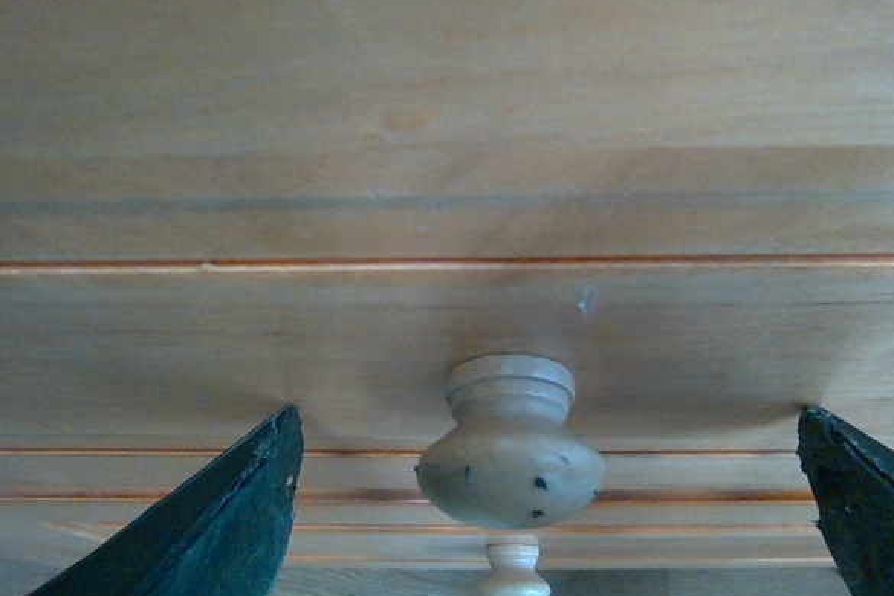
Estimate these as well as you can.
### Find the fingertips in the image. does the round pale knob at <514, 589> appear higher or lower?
Lower

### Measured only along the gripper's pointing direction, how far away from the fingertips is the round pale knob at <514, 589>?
5 cm

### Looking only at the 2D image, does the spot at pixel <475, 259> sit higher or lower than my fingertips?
Higher

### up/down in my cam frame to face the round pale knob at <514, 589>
Down

